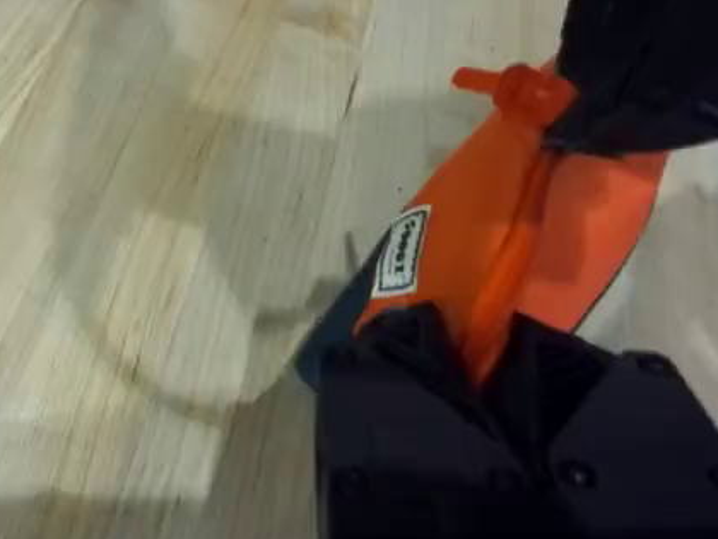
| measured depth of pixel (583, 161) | 20.8 centimeters |
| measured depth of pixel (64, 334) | 22.1 centimeters |
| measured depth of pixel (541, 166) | 21.3 centimeters |
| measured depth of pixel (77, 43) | 27.5 centimeters |
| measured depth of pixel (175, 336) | 23.6 centimeters |
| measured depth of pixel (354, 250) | 27.9 centimeters |
